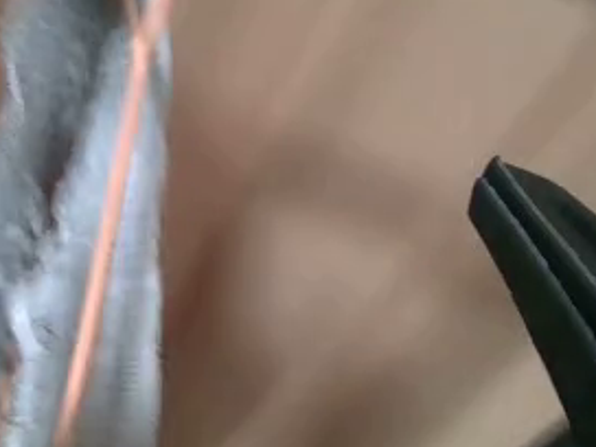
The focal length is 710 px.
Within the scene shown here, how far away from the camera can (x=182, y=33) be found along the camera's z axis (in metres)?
0.464

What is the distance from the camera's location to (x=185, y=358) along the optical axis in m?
0.680

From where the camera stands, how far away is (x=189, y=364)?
0.685 metres

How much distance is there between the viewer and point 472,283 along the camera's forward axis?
58.2 centimetres

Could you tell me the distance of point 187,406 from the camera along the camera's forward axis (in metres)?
0.731

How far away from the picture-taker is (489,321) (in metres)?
0.606

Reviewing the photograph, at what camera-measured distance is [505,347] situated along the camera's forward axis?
0.626m
